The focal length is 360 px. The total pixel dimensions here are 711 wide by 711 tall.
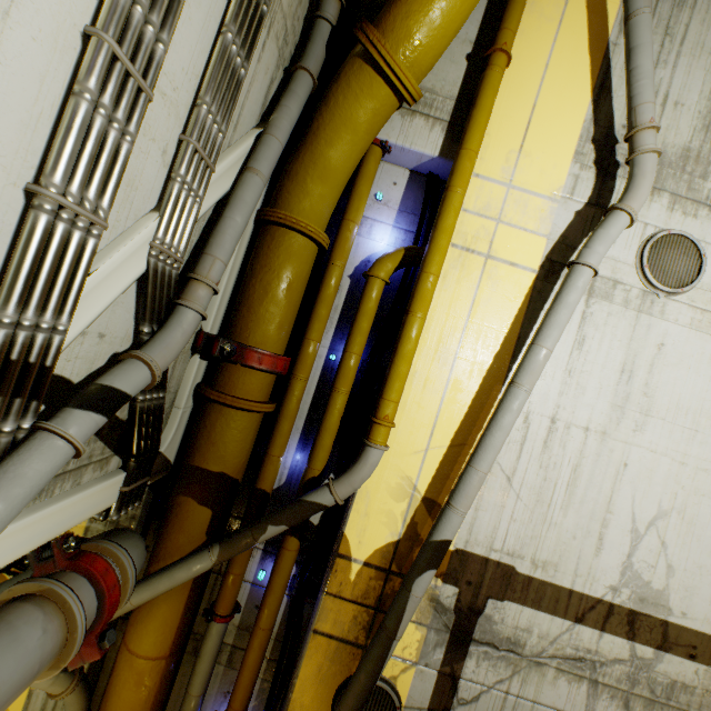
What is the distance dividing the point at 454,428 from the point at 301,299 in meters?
2.50

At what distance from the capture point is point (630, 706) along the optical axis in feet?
13.9

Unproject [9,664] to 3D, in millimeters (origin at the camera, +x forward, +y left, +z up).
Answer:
(1961, 1909, -1707)

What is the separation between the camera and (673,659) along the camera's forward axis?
4273mm

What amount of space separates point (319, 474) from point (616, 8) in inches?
277

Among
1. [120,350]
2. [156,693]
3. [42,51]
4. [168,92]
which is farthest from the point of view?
[156,693]

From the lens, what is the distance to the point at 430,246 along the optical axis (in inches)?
160

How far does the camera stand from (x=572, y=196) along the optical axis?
14.7 feet

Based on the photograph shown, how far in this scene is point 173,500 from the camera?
4.14 meters

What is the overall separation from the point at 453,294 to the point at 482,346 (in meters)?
0.73

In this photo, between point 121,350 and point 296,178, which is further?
point 296,178

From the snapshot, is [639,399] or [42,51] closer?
[42,51]

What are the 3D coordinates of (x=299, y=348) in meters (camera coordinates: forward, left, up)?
(4.48, 0.71, 0.09)

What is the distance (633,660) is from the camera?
427 cm

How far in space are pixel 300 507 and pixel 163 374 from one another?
2.00m

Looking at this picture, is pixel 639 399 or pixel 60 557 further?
pixel 639 399

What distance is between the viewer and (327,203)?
4.34 meters

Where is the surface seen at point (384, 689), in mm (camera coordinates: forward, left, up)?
(4164, -345, -3910)

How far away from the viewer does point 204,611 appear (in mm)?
4293

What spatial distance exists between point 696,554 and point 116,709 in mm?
6997

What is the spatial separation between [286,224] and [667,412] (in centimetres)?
514

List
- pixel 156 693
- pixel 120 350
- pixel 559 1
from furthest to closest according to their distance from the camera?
1. pixel 559 1
2. pixel 156 693
3. pixel 120 350

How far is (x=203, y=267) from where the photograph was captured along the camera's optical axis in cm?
320
